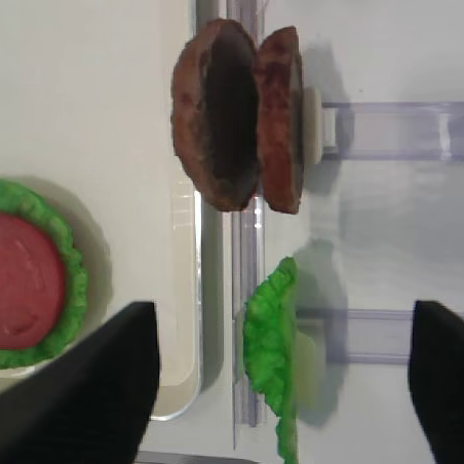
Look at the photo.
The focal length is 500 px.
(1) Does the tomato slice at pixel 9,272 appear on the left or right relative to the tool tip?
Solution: left
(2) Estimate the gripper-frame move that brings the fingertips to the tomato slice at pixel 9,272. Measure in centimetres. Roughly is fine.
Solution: It's 16 cm left, 6 cm down and 16 cm forward in the gripper's frame.
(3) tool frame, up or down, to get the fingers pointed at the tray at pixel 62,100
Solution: In the end effector's frame, the vertical direction toward the tray at pixel 62,100 is up.
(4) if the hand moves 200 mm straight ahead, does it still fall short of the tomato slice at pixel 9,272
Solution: No
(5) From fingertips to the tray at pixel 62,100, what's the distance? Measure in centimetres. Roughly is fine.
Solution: 26 cm from the fingertips.
